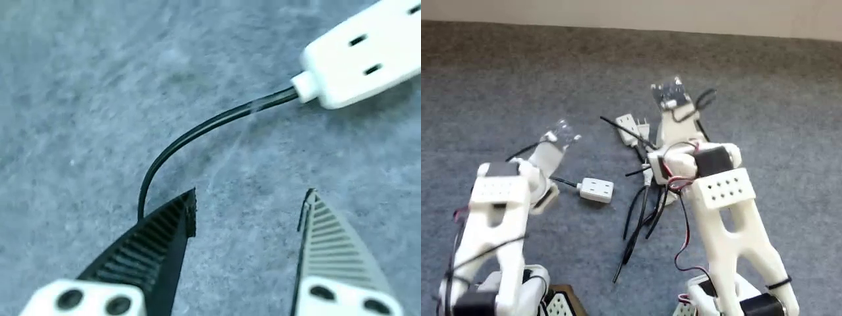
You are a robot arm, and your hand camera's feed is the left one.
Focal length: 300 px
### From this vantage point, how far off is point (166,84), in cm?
Depth: 15 centimeters.

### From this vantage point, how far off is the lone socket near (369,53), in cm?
Depth: 11 centimeters.

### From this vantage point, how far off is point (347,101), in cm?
Depth: 11 centimeters.

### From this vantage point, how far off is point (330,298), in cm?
Depth: 7 centimeters.

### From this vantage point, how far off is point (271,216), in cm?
Depth: 16 centimeters.

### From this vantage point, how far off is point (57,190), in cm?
Depth: 18 centimeters.

